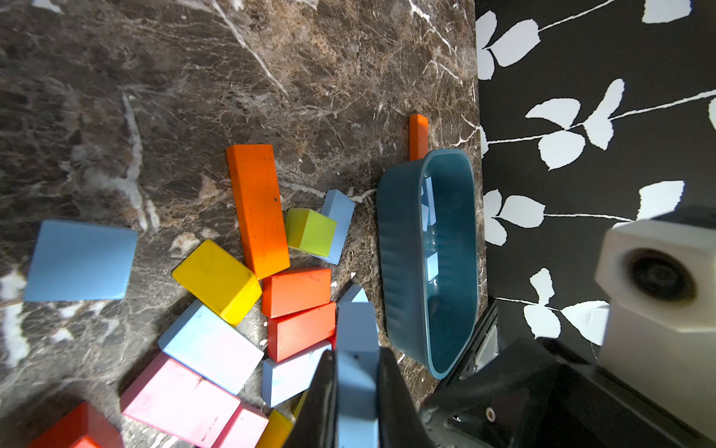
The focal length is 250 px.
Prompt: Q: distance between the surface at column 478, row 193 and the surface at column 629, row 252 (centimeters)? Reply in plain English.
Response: approx 51 cm

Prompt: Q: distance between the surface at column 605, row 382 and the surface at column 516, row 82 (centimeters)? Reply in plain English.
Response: approx 64 cm

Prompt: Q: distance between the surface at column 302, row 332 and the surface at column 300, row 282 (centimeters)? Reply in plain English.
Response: approx 4 cm

